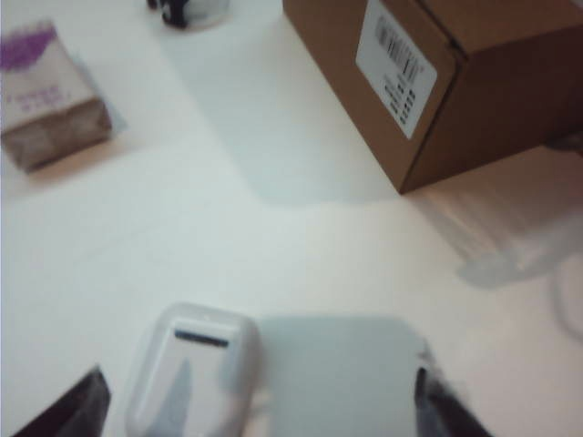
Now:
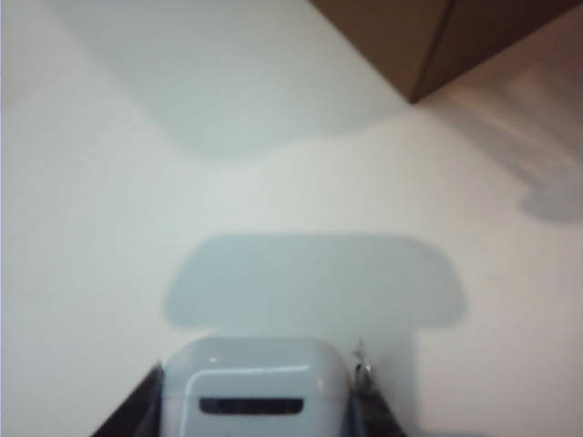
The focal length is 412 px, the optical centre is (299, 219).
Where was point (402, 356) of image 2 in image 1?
[360, 345]
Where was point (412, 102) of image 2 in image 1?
[400, 193]
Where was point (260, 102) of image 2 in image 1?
[303, 175]
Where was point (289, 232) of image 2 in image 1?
[306, 258]
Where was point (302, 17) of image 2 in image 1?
[341, 127]
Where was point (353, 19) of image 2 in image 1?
[372, 136]
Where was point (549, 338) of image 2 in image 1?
[455, 355]
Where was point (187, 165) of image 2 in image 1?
[251, 205]
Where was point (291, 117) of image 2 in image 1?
[321, 188]
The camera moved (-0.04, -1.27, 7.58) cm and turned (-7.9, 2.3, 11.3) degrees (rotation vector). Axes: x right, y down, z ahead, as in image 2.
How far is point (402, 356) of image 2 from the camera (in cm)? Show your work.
In image 1: (360, 345)
Lens distortion: small
With the camera's turn undone = (360, 345) rotated by (7.9, -2.3, -11.3) degrees = (359, 273)
Shift in y = 273 − 356 = -83 px
Pixels from centre = 273 − 219 = 54 px
Depth = (focal length × move down − pixels from centre × move ahead) ÷ shift = (412 × (-1.27) − 54 × 7.58) ÷ (-83) = (-523.24 − 409.32) ÷ (-83) = -932.56 ÷ (-83) = 11.2 cm
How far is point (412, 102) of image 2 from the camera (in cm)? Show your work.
In image 1: (400, 193)
Lens distortion: small
With the camera's turn undone = (400, 193) rotated by (7.9, -2.3, -11.3) degrees = (372, 118)
Shift in x = 372 − 412 = -40 px
Pixels from centre = 372 − 299 = 73 px
Depth = (focal length × move right − pixels from centre × move ahead) ÷ shift = (412 × (-0.04) − 73 × 7.58) ÷ (-40) = (-16.48 − 553.34) ÷ (-40) = -569.82 ÷ (-40) = 14.2 cm
